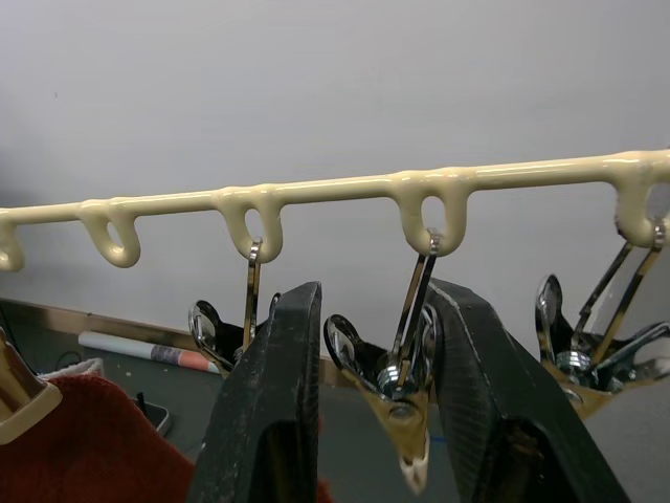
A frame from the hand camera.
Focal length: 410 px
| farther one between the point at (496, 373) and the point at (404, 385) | The point at (404, 385). |
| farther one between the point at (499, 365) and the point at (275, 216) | The point at (275, 216). |
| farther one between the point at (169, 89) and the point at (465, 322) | The point at (169, 89). |
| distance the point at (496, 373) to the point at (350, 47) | 75 cm. |
